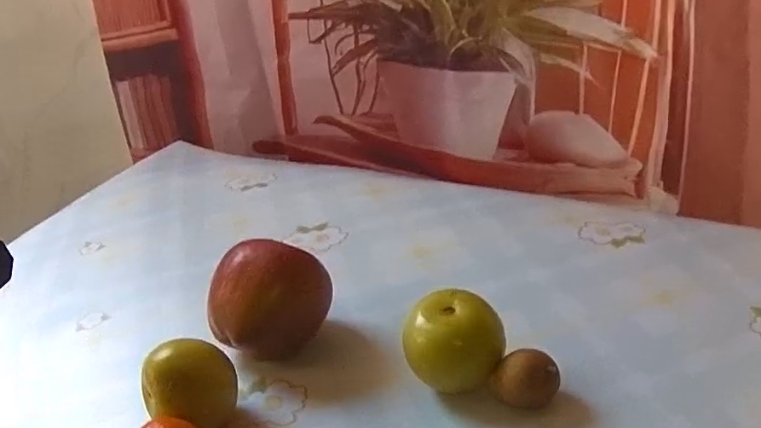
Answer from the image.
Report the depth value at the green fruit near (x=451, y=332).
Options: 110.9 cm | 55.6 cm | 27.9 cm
27.9 cm
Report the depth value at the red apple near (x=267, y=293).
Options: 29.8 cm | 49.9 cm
29.8 cm
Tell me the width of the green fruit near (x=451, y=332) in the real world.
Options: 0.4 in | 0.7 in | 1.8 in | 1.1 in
1.8 in
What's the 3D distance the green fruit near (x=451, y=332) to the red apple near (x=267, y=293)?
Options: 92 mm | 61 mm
92 mm
